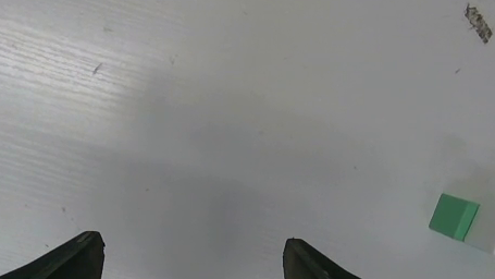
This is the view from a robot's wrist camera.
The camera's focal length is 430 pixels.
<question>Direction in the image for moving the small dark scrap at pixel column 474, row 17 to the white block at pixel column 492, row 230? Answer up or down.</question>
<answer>down</answer>
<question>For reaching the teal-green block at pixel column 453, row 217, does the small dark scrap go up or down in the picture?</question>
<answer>down</answer>
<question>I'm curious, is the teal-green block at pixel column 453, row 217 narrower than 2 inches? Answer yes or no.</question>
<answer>yes</answer>
